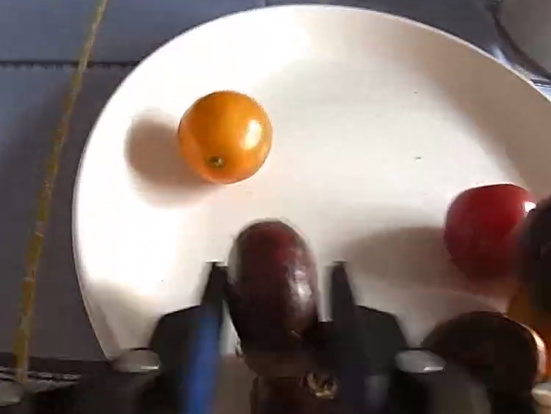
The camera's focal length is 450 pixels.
Input: Give me the range from the camera to the dark brown round fruit seen at 272,264. Report lengths in millimetres.
Output: 102 mm.
Input: what length is the dark brown round fruit seen at 272,264
Report lengths in millimetres.
Output: 32 mm.
Input: How far should the jaws open to grab the dark brown round fruit seen at 272,264? Report lengths in millimetres.
Output: 21 mm.
Input: Tell me the distance from the camera to the plate seen at 390,115. Report lengths in millimetres.
Output: 236 mm.
